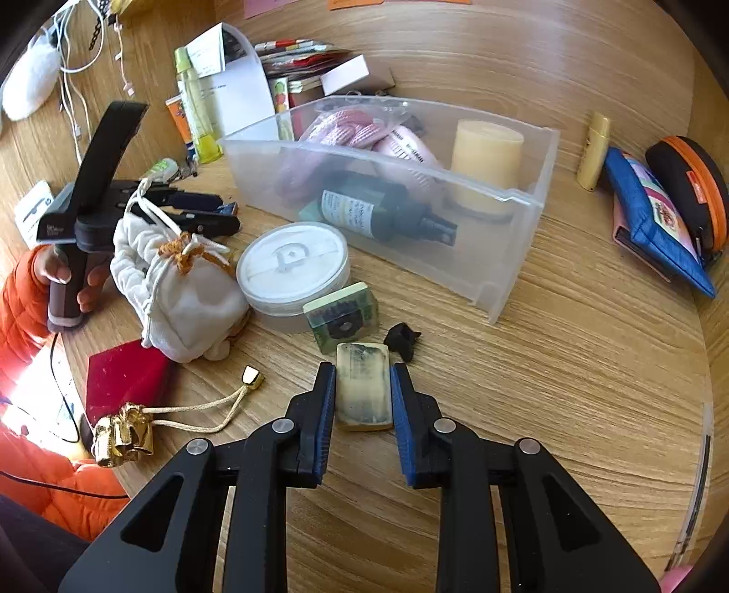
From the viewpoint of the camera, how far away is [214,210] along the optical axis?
0.24 metres

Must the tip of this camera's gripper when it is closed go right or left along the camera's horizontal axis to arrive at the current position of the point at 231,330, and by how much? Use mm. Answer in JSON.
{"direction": "left", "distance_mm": 74}

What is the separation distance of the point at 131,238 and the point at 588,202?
404mm

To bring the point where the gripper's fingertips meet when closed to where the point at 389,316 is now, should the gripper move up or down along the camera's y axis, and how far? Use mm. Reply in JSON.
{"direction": "up", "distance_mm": 29}

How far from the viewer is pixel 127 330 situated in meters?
0.17

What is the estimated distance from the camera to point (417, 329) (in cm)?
15.0

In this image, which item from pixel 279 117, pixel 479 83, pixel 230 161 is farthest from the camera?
pixel 479 83

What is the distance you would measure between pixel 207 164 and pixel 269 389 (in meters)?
0.41

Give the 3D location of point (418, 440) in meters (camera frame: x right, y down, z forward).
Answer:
(0.016, 0.038, 0.071)

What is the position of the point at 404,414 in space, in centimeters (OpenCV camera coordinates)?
(1.4, 3.6, 8.5)

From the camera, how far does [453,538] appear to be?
0.04m

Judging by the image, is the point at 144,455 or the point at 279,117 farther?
the point at 279,117

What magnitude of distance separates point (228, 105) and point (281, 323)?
0.39 m

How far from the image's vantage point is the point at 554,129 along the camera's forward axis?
0.807 feet

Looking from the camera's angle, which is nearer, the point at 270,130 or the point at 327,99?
the point at 270,130

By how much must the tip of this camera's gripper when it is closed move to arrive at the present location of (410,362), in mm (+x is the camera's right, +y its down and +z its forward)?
(24, -7, 8)

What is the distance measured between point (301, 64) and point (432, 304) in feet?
1.08

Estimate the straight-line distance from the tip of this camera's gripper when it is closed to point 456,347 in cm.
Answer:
5.2

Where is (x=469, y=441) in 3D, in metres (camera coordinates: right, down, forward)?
(0.030, 0.038, 0.067)

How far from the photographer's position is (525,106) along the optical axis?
0.25m

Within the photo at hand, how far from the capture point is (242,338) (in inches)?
6.10

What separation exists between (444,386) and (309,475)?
85 mm

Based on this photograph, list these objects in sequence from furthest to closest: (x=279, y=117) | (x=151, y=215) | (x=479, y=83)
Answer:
(x=479, y=83) > (x=279, y=117) > (x=151, y=215)

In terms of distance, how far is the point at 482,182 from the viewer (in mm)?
100

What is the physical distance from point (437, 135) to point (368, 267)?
0.542ft

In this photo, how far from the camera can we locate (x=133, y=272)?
10.1 cm

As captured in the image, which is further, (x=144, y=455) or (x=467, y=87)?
(x=467, y=87)
